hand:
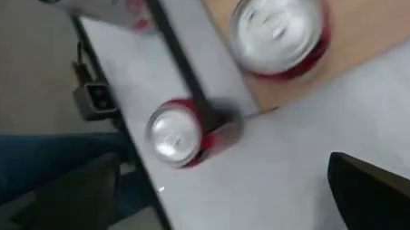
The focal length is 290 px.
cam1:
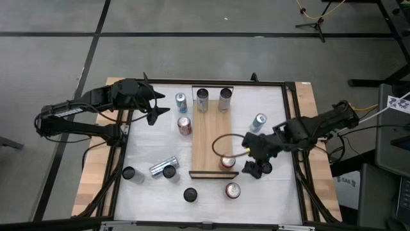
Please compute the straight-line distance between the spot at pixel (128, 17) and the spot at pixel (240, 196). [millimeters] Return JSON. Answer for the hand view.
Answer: {"result_mm": 251}
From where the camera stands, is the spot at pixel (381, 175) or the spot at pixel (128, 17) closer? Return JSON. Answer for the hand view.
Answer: {"result": "spot at pixel (381, 175)"}
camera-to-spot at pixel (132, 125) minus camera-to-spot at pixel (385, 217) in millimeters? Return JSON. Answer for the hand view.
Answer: {"result_mm": 342}
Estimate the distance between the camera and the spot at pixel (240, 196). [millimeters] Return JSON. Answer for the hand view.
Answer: {"result_mm": 369}
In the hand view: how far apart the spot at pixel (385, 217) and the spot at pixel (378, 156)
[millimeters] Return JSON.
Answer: {"result_mm": 261}
